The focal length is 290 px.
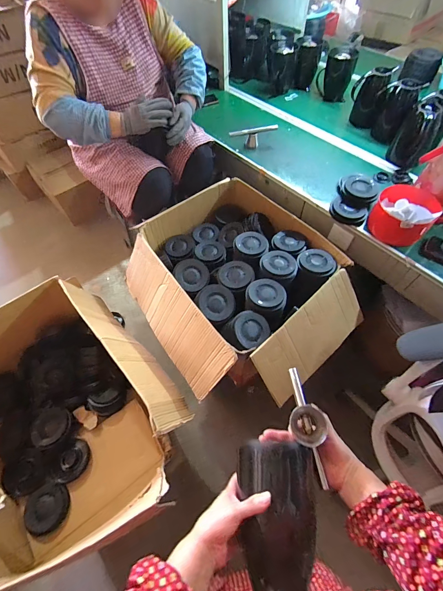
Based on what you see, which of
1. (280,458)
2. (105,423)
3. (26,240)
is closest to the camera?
(280,458)

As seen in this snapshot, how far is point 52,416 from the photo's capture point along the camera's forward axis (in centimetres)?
96.0

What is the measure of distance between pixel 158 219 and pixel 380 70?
3.637 feet

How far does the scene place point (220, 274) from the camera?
959 mm

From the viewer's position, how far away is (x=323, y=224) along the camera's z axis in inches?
43.42

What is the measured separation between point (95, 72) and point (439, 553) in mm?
1374

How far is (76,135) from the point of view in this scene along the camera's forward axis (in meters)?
0.903

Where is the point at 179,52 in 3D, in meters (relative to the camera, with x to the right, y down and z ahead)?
(-0.154, -0.900, 1.005)

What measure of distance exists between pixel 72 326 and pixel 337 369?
1.168 m

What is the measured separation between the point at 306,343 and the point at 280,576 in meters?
0.543

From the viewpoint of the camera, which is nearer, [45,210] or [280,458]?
[280,458]

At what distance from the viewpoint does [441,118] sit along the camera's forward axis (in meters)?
0.971

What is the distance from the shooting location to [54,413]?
96.6cm

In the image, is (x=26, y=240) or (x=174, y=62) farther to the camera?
(x=26, y=240)

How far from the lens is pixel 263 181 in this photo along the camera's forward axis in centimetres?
118.1

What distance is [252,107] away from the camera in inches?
54.26

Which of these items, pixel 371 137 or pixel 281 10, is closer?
pixel 371 137

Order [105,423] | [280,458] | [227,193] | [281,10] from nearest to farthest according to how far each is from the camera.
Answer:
[280,458] → [105,423] → [227,193] → [281,10]

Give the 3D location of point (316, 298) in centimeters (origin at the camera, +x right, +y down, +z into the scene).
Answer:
(29.2, 0.6, 88.1)

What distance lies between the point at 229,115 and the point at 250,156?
0.290 m

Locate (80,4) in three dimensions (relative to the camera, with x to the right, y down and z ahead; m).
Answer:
(-0.407, -0.841, 0.778)

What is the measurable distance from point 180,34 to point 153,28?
3.75 inches

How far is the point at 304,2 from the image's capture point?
1.438m
